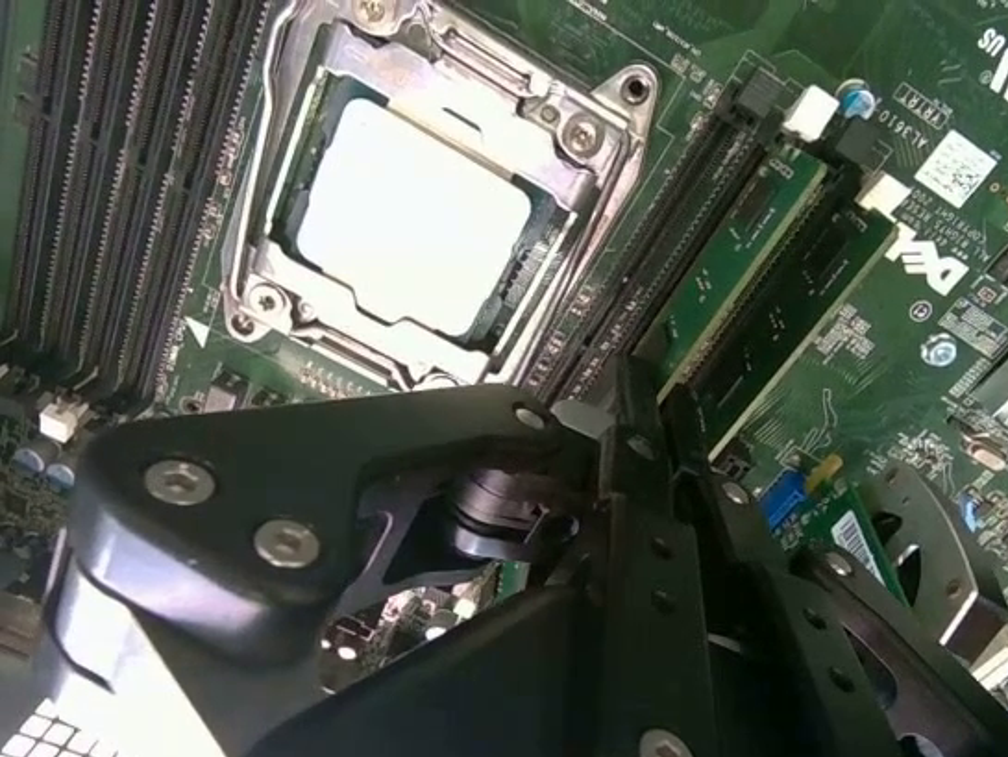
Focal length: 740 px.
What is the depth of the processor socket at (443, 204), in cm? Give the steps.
True size ≈ 7.7 cm
Endpoints: (253, 150), (596, 249)
Size in pixels = √((596 - 253)² + (249 - 150)²) = 357 px
Depth = focal length × true size / size in pixels = 740 × 7.7 / 357 = 16.0 cm
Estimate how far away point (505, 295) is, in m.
0.169
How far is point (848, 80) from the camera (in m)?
0.147
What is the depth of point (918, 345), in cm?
17.5
